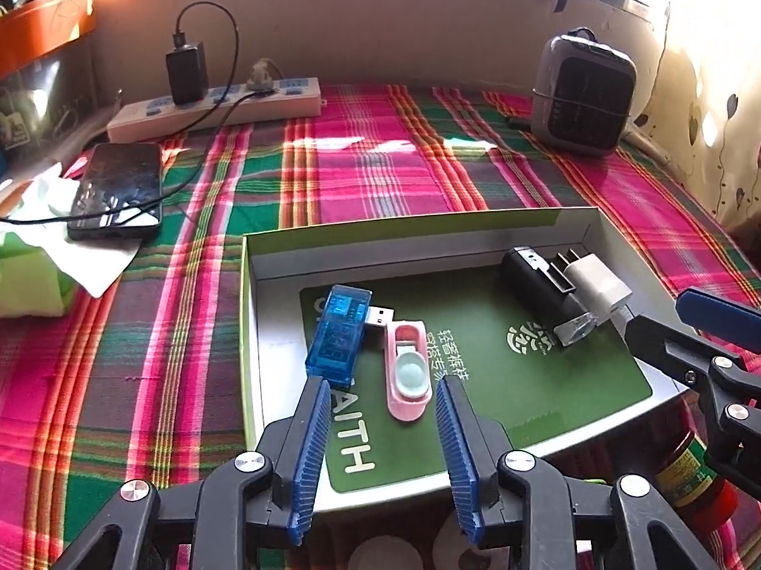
what length is the pink clip at (407, 366)
Answer in centimetres. Digits only.
4.7
Judging by the image, how wide do you think the pink clip at (407, 366) is in centimetres? Digits only.
1.9
What's the distance to the power strip from the camera position in centimetres? Digits only.
37.8
